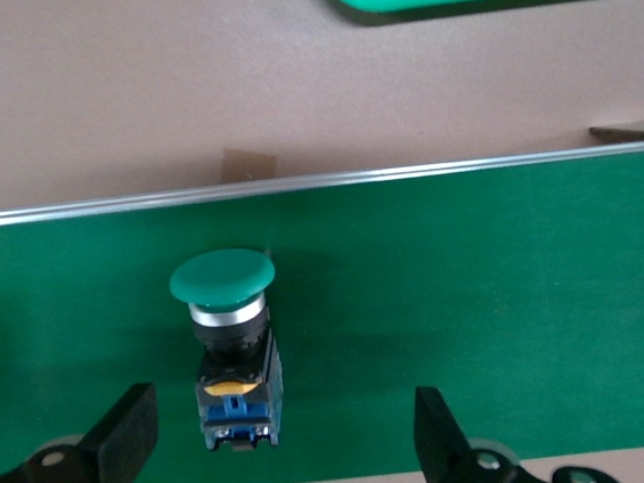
Prompt: Which has the lower depth value, the point at column 37, row 158 or the point at column 486, row 317?
Options: the point at column 486, row 317 | the point at column 37, row 158
Response: the point at column 486, row 317

Prompt: The point at column 147, row 442 is how far from the point at column 37, row 158?
Options: 0.093 m | 0.173 m
Response: 0.173 m

Prompt: Is the point at column 147, row 442 in excess of 0.057 m from the lens?
Options: No | Yes
Response: Yes

Prompt: What's the z-distance of the point at column 64, row 386 from the camera?
Options: 0.307 m | 0.196 m
Response: 0.196 m

Prompt: How far is the point at column 514, row 426 away from the point at column 64, row 386?
Options: 0.210 m | 0.133 m
Response: 0.210 m

Prompt: Quick one: depth of the point at column 294, row 164?
Options: 0.113 m | 0.240 m
Response: 0.240 m

